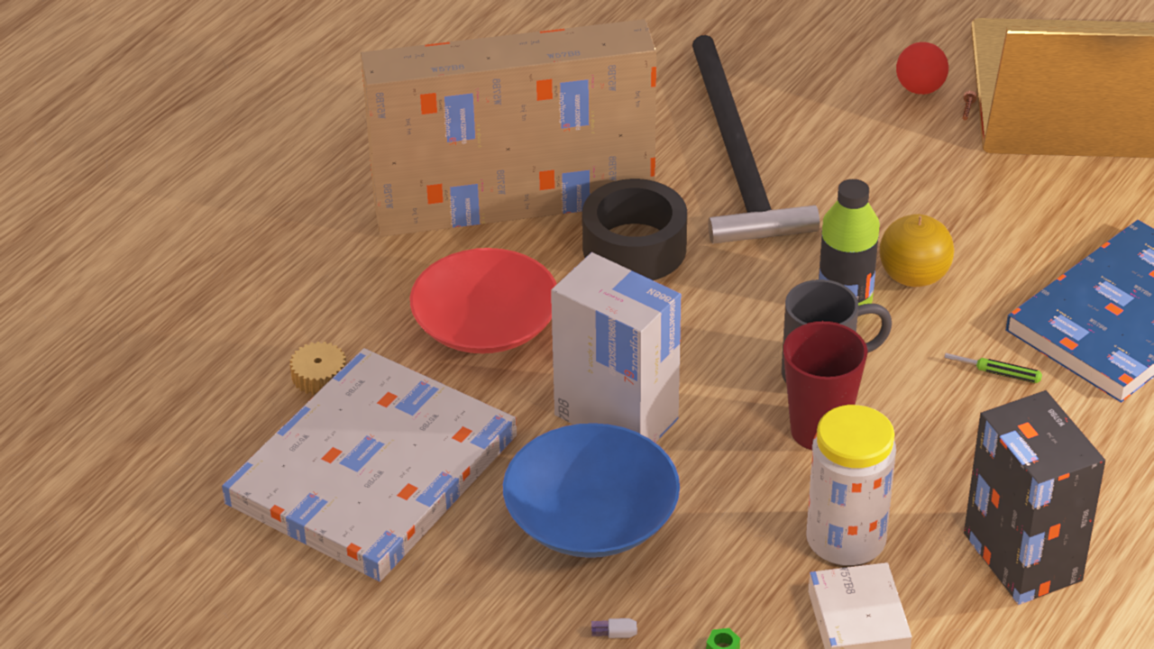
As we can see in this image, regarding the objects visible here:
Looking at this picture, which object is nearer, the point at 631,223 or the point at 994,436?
the point at 994,436

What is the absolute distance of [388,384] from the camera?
7.607 ft

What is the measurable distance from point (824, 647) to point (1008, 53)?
67.4 centimetres

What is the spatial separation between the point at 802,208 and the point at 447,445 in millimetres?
480

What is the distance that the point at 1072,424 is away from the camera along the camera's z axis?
6.846 ft

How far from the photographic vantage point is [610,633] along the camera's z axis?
2.114 metres

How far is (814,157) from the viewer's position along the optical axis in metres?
2.599

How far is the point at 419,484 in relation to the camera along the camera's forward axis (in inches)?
87.51

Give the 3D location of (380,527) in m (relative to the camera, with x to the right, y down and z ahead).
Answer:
(-0.174, 0.181, 2.185)

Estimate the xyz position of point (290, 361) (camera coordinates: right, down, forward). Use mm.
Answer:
(-274, 35, 2352)

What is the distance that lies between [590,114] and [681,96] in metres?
0.248

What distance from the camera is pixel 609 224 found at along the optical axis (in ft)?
8.238

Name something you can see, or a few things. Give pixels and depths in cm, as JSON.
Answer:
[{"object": "bolt", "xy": [968, 101], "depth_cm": 265.0}, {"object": "cup", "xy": [820, 374], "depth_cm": 229.1}]

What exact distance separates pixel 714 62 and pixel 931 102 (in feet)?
0.785

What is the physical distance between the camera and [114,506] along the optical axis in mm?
2243

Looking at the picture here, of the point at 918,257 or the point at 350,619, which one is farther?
the point at 918,257

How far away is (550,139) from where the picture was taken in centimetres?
246.6

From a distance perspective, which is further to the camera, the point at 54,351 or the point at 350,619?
the point at 54,351
